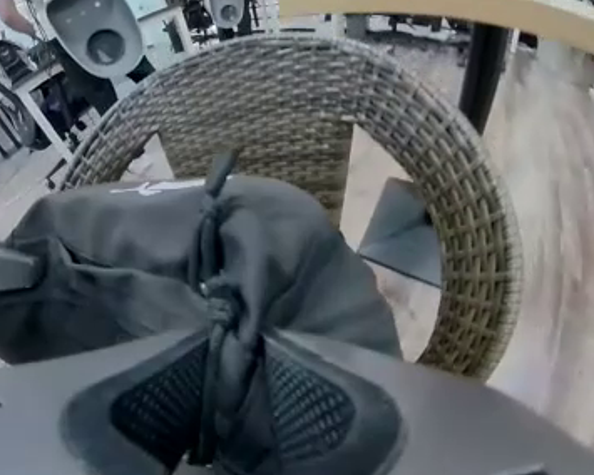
Prompt: Compared with the surface at [236, 116], is the surface at [437, 57] farther from the camera? (Y/N)
Response: Y

Prompt: Am I right that the surface at [469, 136] is closer to the camera than the surface at [263, 71], or not? (Y/N)
Response: Y

Prompt: Give me the depth of the surface at [112, 27]. A rough figure will do.
Response: 0.63m

